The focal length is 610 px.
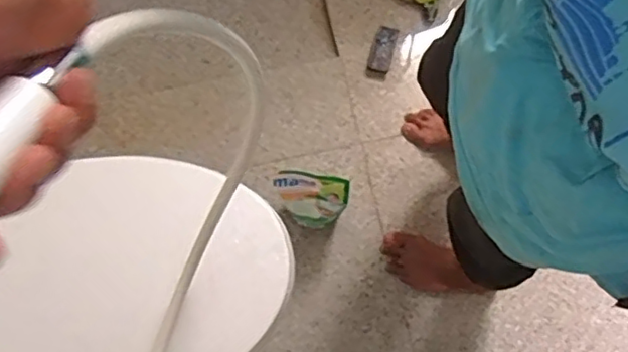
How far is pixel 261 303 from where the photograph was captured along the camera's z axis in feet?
2.640

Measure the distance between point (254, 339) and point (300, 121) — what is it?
608 mm

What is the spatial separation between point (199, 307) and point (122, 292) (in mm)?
100

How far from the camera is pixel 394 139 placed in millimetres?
1291

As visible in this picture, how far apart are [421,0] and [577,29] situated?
43.12 inches

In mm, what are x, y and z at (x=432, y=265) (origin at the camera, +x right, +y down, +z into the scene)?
(239, 178, 1211)

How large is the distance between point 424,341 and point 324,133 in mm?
470

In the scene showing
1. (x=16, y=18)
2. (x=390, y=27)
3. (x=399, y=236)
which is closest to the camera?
(x=16, y=18)

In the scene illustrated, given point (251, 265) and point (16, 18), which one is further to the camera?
point (251, 265)

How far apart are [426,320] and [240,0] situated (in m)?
0.785

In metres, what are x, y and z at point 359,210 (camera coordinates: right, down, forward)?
(0.096, 0.070, 1.240)

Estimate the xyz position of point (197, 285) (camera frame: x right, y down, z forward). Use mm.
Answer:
(-145, 139, 807)

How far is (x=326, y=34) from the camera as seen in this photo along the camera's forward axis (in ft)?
4.352

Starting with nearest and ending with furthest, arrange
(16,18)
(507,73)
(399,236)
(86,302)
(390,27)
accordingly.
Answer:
(16,18) → (507,73) → (86,302) → (399,236) → (390,27)

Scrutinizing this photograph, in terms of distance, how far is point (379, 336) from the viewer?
1.182m

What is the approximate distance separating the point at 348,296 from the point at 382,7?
0.640 m

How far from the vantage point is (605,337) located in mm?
1170

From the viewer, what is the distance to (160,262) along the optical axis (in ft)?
2.722

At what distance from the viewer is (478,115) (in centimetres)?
49.3

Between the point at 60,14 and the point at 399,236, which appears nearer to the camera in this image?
the point at 60,14

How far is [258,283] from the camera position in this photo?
31.97 inches

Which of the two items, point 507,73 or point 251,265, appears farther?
point 251,265

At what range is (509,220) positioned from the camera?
526 millimetres
